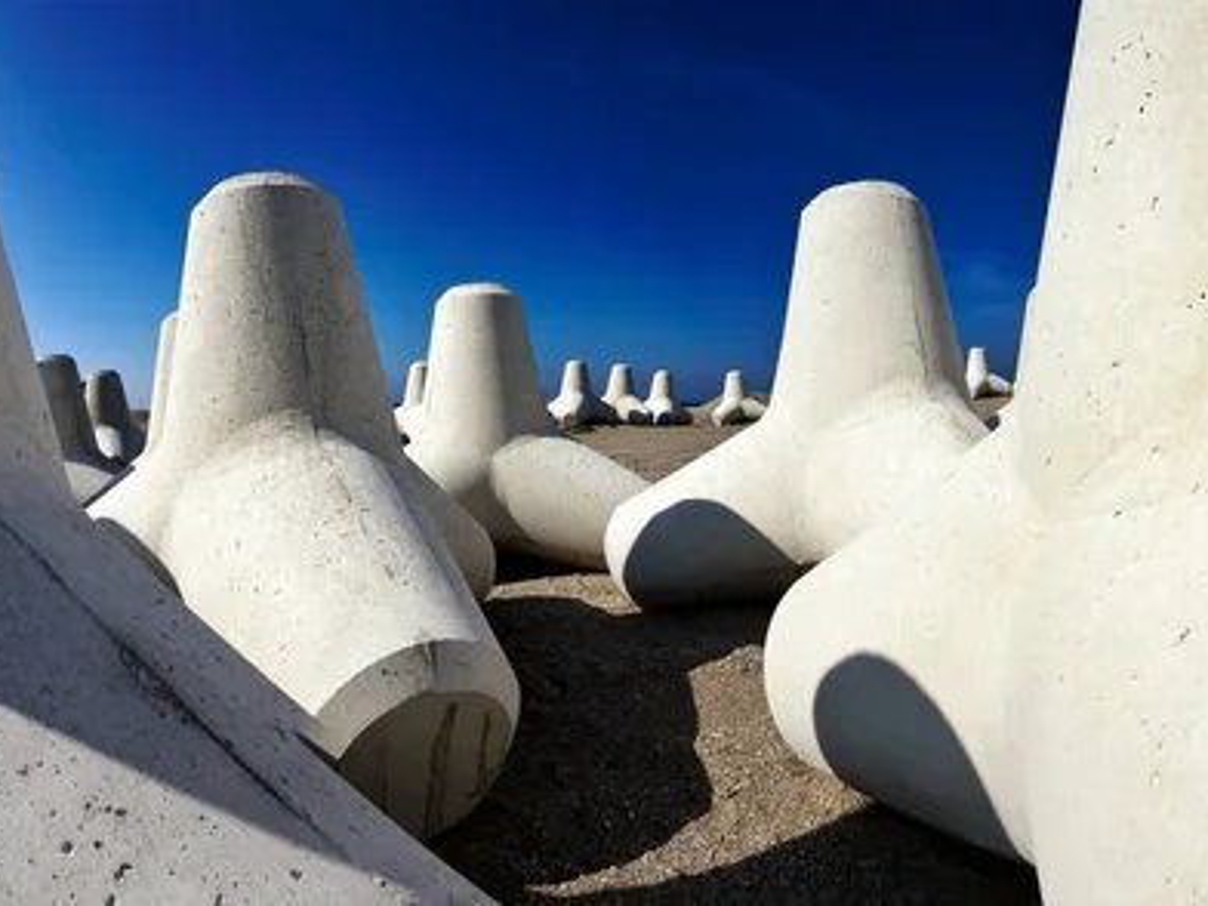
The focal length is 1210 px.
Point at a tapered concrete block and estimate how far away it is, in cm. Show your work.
Location: (318, 513)
Edges: (208, 198), (436, 827)
Apparent span = sqrt((436 - 208)**2 + (827 - 198)**2) = 669 px
True span ~ 225.0 cm
Depth = focal length * true span / apparent span = 1210 * 225.0 / 669 = 407.0 cm
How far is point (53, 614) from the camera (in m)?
2.161
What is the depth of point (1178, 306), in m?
2.369
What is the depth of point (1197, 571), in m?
2.185
